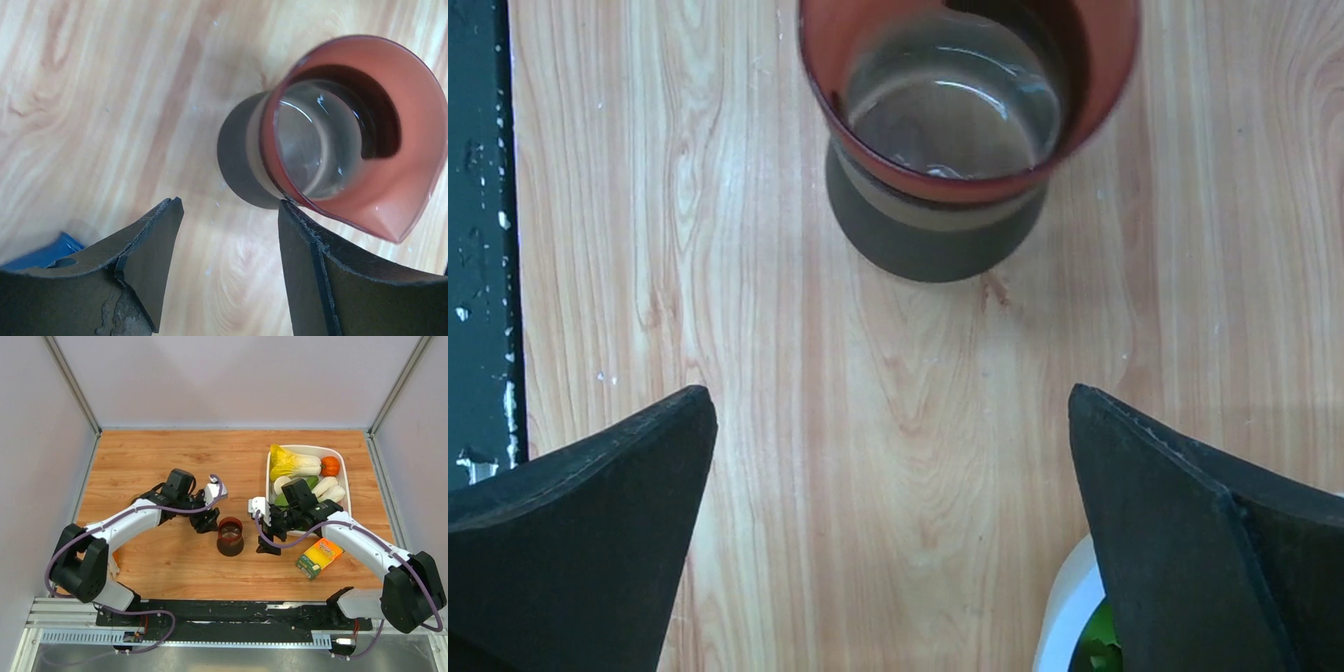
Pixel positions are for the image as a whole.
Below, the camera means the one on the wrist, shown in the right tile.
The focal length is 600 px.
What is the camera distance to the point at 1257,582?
72 millimetres

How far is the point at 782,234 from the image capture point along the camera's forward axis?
0.256 m

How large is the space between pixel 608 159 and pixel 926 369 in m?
0.165

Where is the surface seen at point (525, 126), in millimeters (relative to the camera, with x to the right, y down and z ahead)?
(-160, -91, 257)

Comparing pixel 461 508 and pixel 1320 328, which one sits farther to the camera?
pixel 1320 328

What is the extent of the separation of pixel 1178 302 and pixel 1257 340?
1.46 inches

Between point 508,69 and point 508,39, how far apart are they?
1.3cm

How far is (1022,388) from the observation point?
254mm

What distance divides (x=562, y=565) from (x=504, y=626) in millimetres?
12

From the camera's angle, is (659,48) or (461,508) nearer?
(461,508)

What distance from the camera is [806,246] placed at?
25.6 centimetres

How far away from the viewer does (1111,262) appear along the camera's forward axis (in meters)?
0.254

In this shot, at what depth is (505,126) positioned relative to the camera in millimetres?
256

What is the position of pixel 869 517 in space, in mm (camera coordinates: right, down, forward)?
(-11, 77, 256)

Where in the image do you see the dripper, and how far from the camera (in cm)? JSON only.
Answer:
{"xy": [955, 106], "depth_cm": 25.4}

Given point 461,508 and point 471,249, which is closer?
point 461,508

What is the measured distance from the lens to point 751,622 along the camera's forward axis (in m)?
0.256

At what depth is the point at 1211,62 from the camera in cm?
25.3
